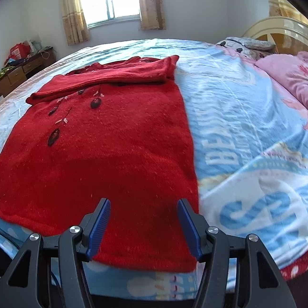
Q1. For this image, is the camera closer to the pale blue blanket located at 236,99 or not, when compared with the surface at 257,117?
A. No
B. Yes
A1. A

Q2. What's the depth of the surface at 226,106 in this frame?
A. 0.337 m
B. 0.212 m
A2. B

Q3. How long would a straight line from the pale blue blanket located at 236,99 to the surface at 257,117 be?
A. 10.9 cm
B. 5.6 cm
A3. B

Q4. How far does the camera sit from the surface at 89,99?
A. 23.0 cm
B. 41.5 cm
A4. A

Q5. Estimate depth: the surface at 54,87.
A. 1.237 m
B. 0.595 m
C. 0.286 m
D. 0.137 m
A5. C

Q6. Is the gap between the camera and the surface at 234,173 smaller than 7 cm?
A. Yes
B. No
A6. B

